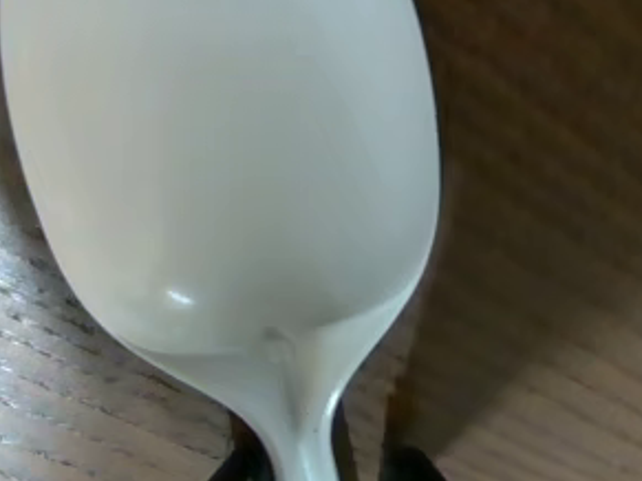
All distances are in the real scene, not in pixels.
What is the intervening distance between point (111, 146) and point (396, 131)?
0.026m

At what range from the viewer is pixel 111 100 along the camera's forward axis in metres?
0.063

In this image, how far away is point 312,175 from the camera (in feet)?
0.224

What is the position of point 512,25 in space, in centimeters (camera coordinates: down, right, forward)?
(-1.9, 1.7, 6.4)

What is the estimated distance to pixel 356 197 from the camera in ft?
0.230

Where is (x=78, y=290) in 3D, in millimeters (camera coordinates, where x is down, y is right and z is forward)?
(5, -25, 75)

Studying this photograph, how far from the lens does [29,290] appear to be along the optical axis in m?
0.077

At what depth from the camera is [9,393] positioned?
8.6 cm

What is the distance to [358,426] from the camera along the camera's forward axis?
94 mm

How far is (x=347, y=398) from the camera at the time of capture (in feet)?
0.298

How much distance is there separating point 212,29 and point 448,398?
0.184 ft

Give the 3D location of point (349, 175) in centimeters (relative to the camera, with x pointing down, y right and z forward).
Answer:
(-0.6, 0.3, 6.9)

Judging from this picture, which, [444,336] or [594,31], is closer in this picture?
[594,31]

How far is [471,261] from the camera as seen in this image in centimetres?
8.0

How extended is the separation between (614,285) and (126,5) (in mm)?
61

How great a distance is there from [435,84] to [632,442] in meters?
0.065

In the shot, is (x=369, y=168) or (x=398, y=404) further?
(x=398, y=404)

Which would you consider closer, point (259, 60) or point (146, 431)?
point (259, 60)

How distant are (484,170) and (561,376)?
0.034m

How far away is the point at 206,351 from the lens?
80mm
